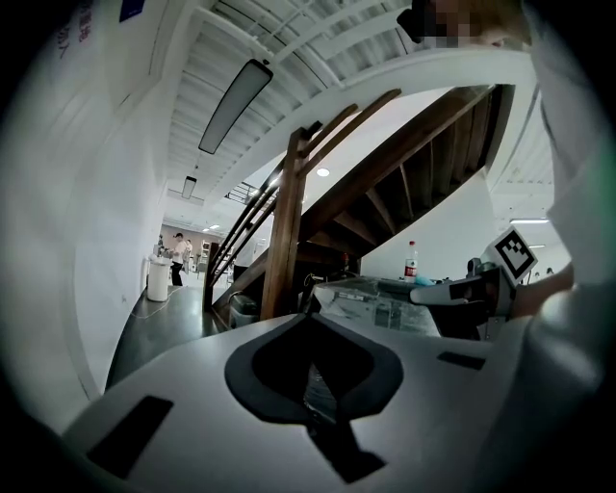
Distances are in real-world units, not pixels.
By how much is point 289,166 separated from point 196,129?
1.460 metres

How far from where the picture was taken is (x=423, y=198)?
1.245m

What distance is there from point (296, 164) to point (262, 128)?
0.857m

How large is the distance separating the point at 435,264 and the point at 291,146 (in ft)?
6.562

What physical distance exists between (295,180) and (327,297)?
864 millimetres

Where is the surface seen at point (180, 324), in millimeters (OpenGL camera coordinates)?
(-1739, -1117, -1502)

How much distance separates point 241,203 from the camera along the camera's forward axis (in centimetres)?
416.6

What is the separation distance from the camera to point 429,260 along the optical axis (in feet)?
4.654

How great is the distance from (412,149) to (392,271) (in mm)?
1452

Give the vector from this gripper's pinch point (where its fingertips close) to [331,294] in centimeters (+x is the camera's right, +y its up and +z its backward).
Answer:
(11.8, -18.6, -56.9)

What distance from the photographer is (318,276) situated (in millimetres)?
1396

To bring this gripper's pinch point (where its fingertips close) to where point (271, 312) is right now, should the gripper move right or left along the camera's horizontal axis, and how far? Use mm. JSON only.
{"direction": "left", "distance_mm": 230}

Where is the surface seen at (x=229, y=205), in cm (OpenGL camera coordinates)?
(-229.1, 118.8, -403.3)

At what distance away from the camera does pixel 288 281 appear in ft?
3.270

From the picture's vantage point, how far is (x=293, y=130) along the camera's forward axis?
1220mm

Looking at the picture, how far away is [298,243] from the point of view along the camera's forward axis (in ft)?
3.658

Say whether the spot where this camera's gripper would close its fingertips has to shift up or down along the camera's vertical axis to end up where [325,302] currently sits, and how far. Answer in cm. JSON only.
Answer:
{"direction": "down", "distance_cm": 23.3}

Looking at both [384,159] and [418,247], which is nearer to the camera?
[384,159]

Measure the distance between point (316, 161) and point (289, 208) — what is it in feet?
1.360

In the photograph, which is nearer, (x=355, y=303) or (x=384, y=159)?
(x=355, y=303)

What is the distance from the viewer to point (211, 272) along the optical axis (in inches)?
86.33

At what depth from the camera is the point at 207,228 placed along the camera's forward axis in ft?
16.618

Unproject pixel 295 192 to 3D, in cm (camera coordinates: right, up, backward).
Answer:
(-7.3, 40.2, -106.8)

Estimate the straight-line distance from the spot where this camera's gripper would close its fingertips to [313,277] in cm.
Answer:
132.4

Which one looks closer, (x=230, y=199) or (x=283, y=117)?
(x=283, y=117)

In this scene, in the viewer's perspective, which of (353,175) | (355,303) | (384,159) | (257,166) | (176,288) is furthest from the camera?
(176,288)

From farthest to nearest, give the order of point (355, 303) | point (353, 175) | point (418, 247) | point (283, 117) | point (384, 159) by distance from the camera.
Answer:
point (418, 247)
point (283, 117)
point (353, 175)
point (384, 159)
point (355, 303)
